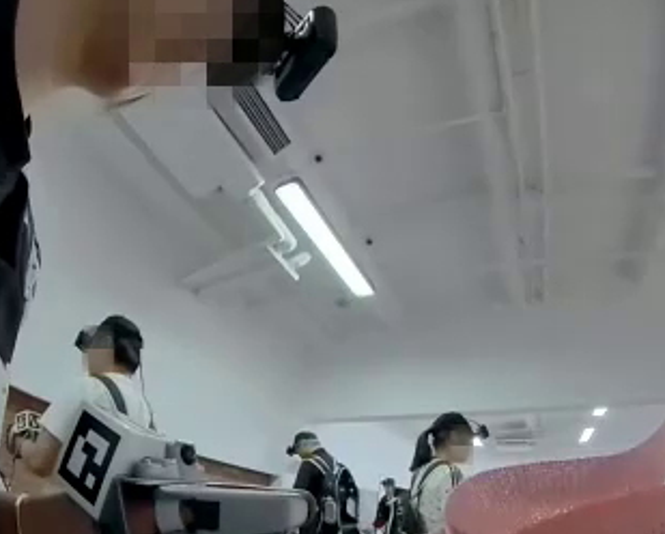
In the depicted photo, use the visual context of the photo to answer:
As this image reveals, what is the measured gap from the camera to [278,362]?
4.07 meters

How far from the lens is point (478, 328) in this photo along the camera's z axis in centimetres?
340.1

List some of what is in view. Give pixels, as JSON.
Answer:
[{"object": "pink cloth", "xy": [569, 528]}]

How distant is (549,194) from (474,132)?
31.07 inches

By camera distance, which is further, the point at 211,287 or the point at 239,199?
the point at 211,287

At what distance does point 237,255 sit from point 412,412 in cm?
228.3

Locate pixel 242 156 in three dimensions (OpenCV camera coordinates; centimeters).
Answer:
(-56.1, -67.6, 219.1)

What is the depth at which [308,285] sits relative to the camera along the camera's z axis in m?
3.75

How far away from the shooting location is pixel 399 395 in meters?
3.43

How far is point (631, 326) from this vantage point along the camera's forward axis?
245.9 centimetres

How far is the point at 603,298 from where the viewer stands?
110.71 inches

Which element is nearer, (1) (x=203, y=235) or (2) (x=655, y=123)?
(2) (x=655, y=123)

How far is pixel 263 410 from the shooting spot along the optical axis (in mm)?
3717

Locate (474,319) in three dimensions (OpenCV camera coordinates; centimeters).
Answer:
(158.7, 54.6, 349.5)

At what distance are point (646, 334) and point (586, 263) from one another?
1046 millimetres

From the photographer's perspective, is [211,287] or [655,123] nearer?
[655,123]

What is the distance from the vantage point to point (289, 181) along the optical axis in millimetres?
2371

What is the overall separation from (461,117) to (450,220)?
96.8 cm
